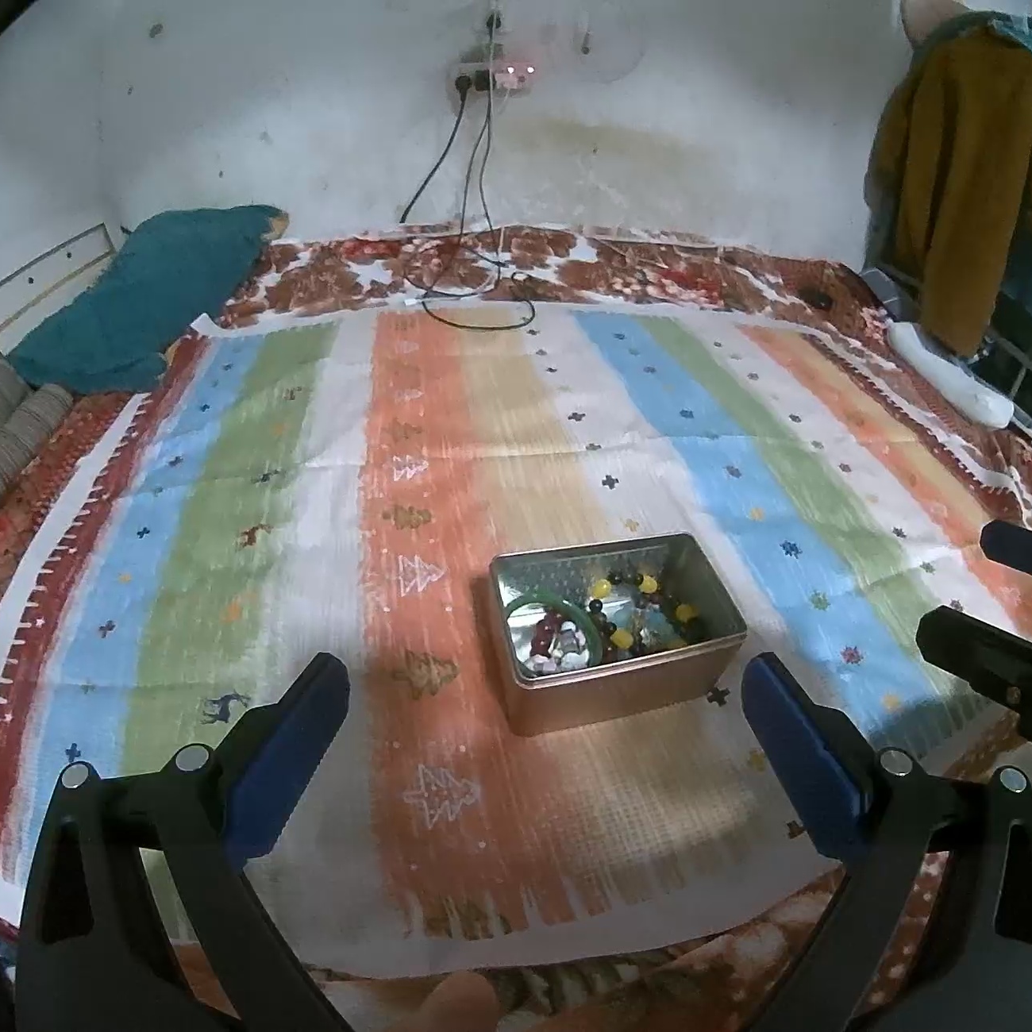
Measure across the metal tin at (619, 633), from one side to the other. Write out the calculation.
True size ≈ 11.0 cm
Edges: (604, 543), (633, 712)
Size in pixels = sqrt((633 - 604)^2 + (712 - 543)^2) = 171 px
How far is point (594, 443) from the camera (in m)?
0.503
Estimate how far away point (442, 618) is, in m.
0.326
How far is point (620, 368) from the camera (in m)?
0.636
